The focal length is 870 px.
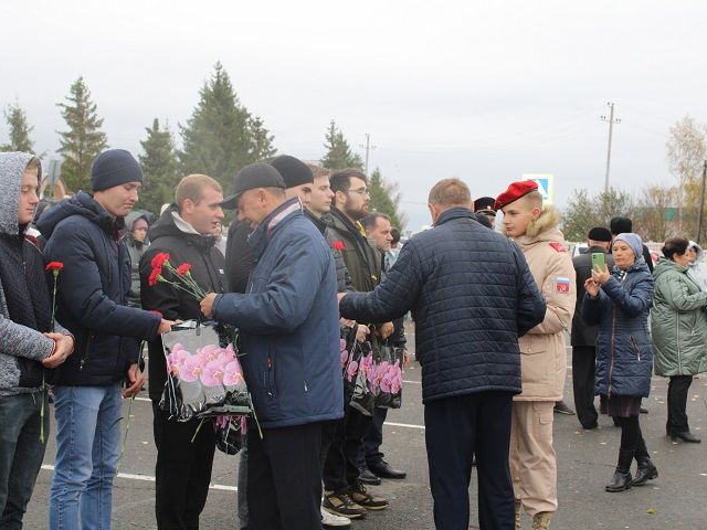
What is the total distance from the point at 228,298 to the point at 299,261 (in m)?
0.37

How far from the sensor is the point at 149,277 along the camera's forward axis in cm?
460

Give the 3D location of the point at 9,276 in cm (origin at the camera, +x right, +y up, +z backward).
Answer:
(-161, -5, -408)

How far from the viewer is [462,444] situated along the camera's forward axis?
4.72 m

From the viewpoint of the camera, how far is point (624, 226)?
9.91m

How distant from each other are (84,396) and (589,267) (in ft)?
22.2

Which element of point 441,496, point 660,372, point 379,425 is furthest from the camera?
point 660,372

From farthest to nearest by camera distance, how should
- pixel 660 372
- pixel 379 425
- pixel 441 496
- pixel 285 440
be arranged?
pixel 660 372, pixel 379 425, pixel 441 496, pixel 285 440

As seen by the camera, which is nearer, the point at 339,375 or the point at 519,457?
the point at 339,375

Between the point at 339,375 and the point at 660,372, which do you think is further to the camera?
the point at 660,372

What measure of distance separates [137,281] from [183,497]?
6.82 m

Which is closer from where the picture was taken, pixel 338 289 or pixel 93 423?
pixel 93 423

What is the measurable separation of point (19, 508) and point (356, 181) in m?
3.41

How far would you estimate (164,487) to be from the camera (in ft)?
15.4

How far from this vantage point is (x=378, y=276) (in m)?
6.52

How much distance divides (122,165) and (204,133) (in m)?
57.0

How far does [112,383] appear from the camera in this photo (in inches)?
179

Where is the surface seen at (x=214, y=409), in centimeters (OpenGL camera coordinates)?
(-62, -65, -392)

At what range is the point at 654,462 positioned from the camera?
8.05 meters

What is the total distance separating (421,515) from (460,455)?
1.63 metres

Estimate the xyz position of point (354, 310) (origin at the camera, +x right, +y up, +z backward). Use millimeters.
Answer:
(3, -258, -4883)

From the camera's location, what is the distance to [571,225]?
4834cm

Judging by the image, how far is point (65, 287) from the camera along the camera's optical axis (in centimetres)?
434
